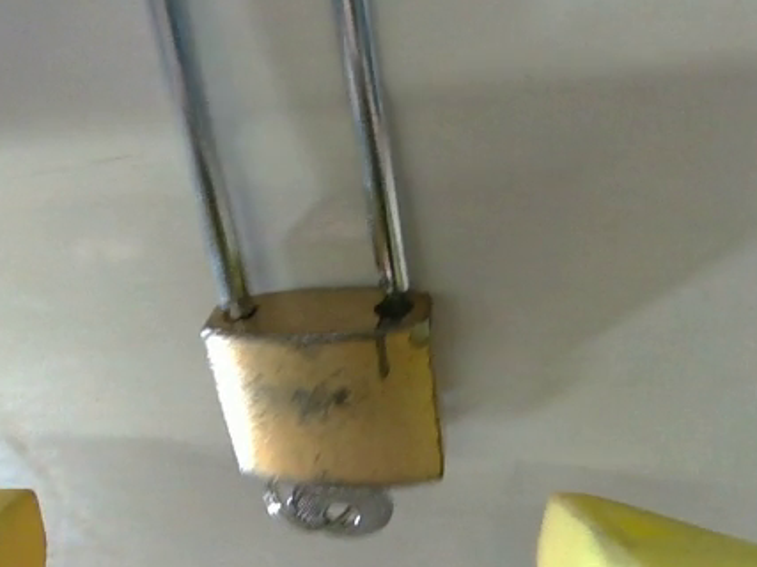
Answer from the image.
Determine the lateral and vertical displacement of the end effector required to align it with the small brass padlock at pixel (319, 369) in the gripper's own frame. Give it in cm.
Answer: Needs 0.3 cm to the right and 2.1 cm up to point at the small brass padlock at pixel (319, 369).
Guess how far the small brass padlock at pixel (319, 369) is from the lens. Give it in cm.
Answer: Looks like 9.0 cm.
